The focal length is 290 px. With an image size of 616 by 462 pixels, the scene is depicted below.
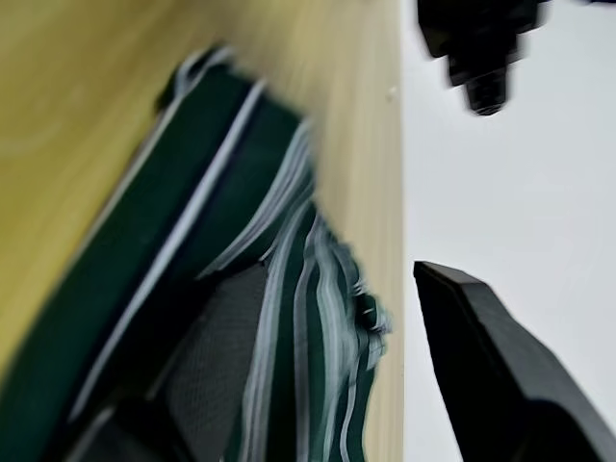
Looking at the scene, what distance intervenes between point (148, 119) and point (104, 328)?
0.193 ft

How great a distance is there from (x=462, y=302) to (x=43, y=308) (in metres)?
0.091

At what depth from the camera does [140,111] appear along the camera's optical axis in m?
0.083

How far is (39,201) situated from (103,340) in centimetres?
3.4

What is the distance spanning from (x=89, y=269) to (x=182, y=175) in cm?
3.6

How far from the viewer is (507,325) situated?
6.1 centimetres

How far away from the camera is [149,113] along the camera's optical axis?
8.6 centimetres

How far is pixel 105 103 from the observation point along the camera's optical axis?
3.00 inches

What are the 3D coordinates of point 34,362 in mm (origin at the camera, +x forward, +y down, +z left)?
(59, 23, 56)

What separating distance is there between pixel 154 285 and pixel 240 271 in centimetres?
2.2

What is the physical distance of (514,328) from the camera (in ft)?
0.200

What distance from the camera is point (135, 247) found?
0.075 m

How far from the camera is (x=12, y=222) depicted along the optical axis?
0.200ft

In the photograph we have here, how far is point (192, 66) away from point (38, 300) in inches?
3.37

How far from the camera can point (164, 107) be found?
0.090 metres

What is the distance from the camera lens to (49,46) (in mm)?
68

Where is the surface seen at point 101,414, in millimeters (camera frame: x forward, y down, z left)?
(48, 27, 35)

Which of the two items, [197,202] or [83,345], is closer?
[83,345]

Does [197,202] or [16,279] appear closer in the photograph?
[16,279]

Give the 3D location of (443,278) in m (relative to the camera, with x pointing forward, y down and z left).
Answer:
(0.077, 0.008, -0.035)
